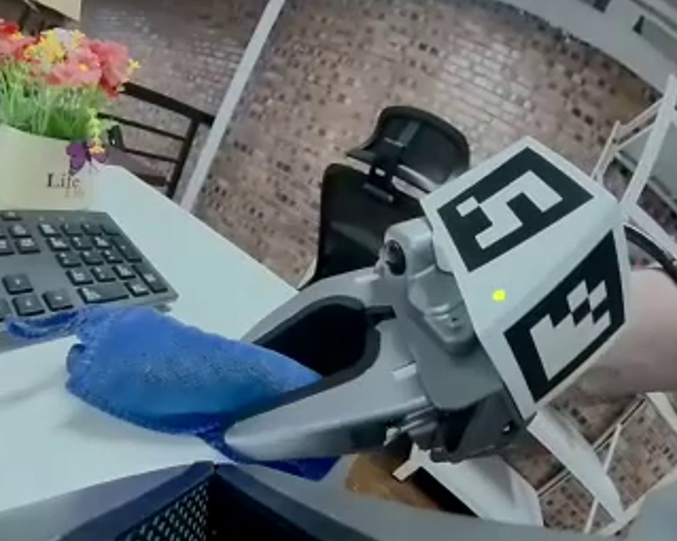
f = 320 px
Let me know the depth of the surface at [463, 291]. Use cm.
12.0cm

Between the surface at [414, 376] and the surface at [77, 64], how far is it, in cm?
31.5cm

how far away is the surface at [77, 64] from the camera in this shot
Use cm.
18.0cm

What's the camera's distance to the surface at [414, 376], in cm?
13.8cm

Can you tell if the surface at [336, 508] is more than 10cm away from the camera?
no

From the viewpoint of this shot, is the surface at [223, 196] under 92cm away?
no

